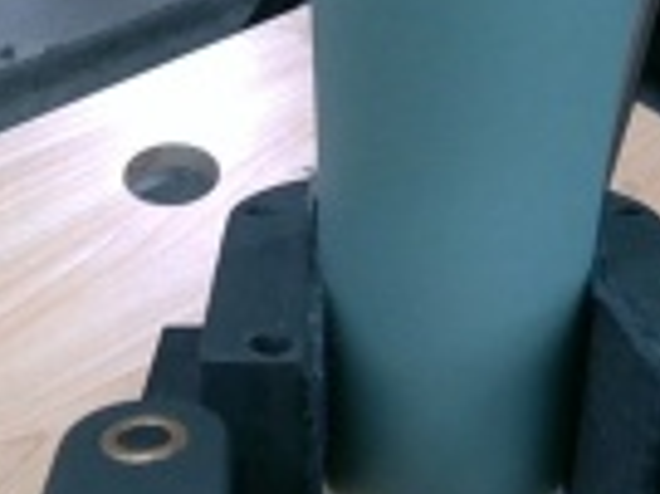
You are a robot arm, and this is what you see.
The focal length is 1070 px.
<question>What depth would a depth sensor at the camera report for the spot at (579,295)?</question>
<answer>The camera sees the spot at (579,295) at a depth of 3 inches.</answer>
<question>distance the handle at (457,66) and the spot at (579,295)</question>
<answer>Measured in 3D, the distance from the handle at (457,66) to the spot at (579,295) is 1 inch.</answer>
<question>Going by depth from the camera, is the spot at (149,202) the nearer one relative to the spot at (515,442)? Return a boolean.</question>
<answer>False</answer>
<question>Camera-wise, the spot at (242,379) or the spot at (158,100), which is closer?</question>
<answer>In this photo, of the spot at (242,379) and the spot at (158,100), the one closer to the camera is the spot at (242,379).</answer>
<question>Work out whether the spot at (305,85) or the spot at (535,212) is the more distant one.</question>
<answer>Looking at the spot at (305,85) and the spot at (535,212), the one further back is the spot at (305,85).</answer>
<question>How far is the spot at (535,212) to the spot at (305,85)?</question>
<answer>As the crow flies, the spot at (535,212) to the spot at (305,85) is 21 inches.</answer>
<question>Along the viewing direction, how far away is the handle at (457,66)?</question>
<answer>Seen from the camera, the handle at (457,66) lies at a depth of 3 inches.</answer>
